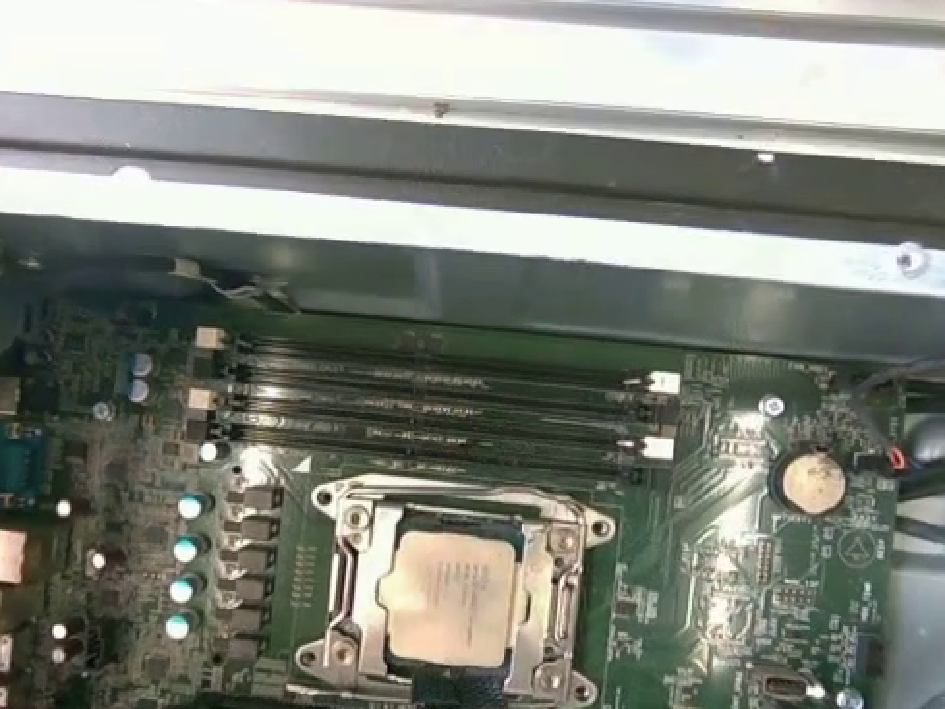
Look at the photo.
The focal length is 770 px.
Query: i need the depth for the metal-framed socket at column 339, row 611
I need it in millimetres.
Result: about 262 millimetres
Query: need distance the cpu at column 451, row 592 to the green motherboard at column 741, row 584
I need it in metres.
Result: about 0.099 metres
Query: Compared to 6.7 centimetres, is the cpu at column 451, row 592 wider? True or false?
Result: false
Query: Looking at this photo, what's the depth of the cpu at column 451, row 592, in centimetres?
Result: about 25.7 centimetres
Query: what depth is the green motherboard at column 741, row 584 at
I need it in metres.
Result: about 0.258 metres
